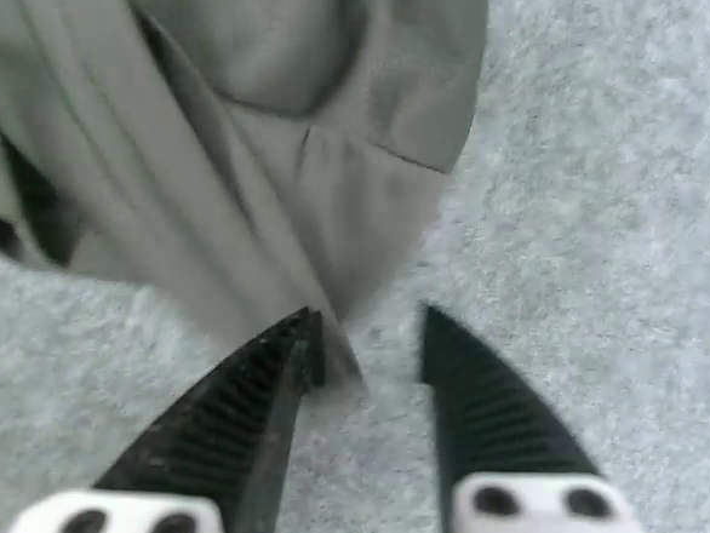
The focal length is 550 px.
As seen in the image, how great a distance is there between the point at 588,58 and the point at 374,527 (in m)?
0.184

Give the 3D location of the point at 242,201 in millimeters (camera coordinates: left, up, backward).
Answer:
(30, 17, -145)

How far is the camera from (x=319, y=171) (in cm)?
15.2

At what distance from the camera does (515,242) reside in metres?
0.190

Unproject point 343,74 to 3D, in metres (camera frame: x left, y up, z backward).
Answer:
(0.003, 0.051, -0.146)

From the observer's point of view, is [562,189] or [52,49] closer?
[52,49]

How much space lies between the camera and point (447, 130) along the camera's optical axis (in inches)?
6.30

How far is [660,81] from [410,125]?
99 mm

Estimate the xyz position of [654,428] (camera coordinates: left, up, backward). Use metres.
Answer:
(-0.134, -0.072, -0.246)

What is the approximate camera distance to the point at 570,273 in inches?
7.98

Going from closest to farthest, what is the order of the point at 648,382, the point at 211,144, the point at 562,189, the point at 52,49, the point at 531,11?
the point at 52,49 < the point at 211,144 < the point at 531,11 < the point at 562,189 < the point at 648,382

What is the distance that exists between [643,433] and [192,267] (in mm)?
212

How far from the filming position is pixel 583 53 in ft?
0.569

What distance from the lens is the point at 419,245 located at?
0.178 metres

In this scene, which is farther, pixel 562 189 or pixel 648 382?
pixel 648 382

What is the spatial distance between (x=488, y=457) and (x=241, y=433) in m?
0.041

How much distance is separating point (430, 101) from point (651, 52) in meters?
0.087

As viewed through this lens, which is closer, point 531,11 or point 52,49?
point 52,49

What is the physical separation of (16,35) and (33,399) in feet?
0.306

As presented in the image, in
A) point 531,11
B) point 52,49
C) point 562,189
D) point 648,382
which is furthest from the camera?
point 648,382

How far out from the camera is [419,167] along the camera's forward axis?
161 millimetres

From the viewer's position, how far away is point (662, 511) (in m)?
0.272

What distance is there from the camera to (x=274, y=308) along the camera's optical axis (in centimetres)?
15.3
